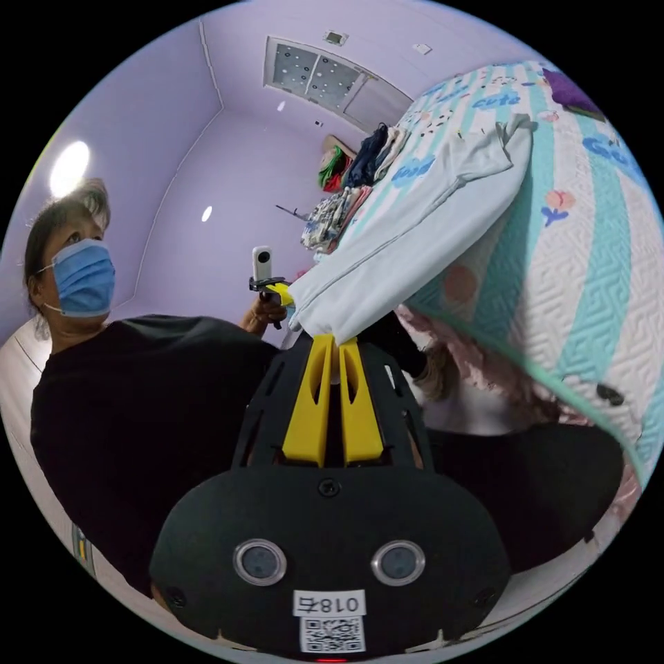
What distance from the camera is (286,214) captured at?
2.503 m

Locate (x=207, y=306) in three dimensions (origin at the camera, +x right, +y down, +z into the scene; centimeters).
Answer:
(-208.1, -54.1, 276.4)

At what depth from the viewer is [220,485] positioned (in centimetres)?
4.2

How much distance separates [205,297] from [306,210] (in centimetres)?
209.8

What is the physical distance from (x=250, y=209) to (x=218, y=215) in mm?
517

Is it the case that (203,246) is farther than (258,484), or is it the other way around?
(203,246)

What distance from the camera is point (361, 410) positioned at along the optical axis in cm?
7.4

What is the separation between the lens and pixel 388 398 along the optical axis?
77mm

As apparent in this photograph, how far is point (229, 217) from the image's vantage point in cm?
232.6

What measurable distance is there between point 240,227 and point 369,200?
2553mm

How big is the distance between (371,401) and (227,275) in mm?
3240

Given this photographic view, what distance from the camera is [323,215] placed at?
77.6 cm

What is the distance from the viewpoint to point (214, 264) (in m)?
2.542

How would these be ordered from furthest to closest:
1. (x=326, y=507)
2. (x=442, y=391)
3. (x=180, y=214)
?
(x=180, y=214)
(x=442, y=391)
(x=326, y=507)

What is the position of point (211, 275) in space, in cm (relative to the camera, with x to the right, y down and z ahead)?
(-191.3, -99.1, 260.1)

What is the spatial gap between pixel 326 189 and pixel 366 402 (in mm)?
3196

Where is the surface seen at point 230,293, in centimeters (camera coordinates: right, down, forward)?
(-164.4, -72.1, 278.3)

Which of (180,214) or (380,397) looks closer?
(380,397)

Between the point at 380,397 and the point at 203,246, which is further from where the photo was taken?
the point at 203,246

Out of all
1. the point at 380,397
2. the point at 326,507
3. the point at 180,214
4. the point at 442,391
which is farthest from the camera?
the point at 180,214

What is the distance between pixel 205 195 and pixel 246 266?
1.368m

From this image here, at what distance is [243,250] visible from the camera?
2.565 metres

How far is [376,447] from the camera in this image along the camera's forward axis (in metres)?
0.060
